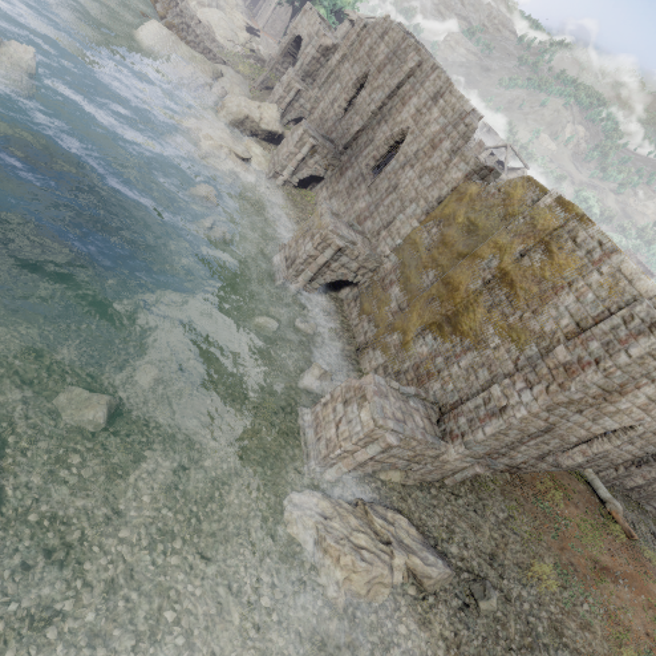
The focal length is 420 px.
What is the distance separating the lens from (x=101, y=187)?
17.2 meters

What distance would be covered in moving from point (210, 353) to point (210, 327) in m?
1.32

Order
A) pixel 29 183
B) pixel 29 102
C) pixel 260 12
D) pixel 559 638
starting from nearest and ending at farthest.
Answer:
pixel 559 638, pixel 29 183, pixel 29 102, pixel 260 12

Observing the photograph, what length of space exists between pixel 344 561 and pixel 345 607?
1395 mm

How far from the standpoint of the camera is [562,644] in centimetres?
1273

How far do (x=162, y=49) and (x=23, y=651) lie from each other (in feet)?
118

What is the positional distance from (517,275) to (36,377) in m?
14.4

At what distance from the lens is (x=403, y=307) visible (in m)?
17.8

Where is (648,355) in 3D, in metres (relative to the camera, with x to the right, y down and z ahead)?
(8.03, 0.68, 10.91)

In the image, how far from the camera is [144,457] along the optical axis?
418 inches

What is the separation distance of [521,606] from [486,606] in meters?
1.72

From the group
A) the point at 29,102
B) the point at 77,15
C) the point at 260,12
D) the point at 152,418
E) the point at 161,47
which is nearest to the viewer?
the point at 152,418

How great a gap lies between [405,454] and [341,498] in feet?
7.83

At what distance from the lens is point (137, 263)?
15551 mm

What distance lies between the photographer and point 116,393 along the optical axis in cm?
1099

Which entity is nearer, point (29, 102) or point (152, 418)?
point (152, 418)

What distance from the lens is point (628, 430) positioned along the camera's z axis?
15.5 metres

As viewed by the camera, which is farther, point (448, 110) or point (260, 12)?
point (260, 12)

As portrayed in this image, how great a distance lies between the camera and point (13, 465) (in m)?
8.75

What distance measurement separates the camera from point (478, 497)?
15383 mm

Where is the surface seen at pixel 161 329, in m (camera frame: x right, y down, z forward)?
(-5.59, 0.06, 14.04)

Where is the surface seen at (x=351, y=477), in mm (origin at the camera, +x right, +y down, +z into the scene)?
(727, 4827, 13789)

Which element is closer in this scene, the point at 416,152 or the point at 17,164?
the point at 17,164
